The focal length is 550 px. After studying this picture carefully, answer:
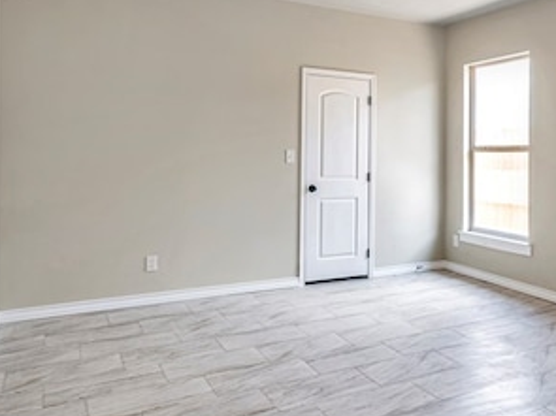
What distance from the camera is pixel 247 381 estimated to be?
3.18 meters

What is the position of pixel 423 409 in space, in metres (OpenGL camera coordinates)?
(0.72, -0.98, -2.76)

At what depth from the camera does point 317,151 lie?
5.15m

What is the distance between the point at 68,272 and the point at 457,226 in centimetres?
364

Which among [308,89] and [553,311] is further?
[308,89]

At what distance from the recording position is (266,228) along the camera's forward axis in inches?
197

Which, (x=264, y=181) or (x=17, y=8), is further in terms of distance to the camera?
(x=264, y=181)

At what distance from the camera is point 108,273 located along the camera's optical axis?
4543 mm

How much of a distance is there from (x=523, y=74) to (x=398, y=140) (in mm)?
1373

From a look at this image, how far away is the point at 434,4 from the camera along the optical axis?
4.78m

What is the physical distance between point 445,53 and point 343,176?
5.91ft

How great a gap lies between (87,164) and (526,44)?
3.81 m

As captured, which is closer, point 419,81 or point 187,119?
point 187,119

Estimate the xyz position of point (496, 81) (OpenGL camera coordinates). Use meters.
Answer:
(2.17, 1.25, -5.14)

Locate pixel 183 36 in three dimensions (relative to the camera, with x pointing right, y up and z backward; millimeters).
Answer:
(-757, 1425, -4575)

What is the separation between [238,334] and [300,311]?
0.66 metres

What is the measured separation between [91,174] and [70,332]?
1148mm

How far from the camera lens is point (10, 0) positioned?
4.11 m

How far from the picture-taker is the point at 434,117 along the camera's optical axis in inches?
223

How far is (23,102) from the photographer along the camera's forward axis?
4.19m

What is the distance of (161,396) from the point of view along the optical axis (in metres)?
3.05
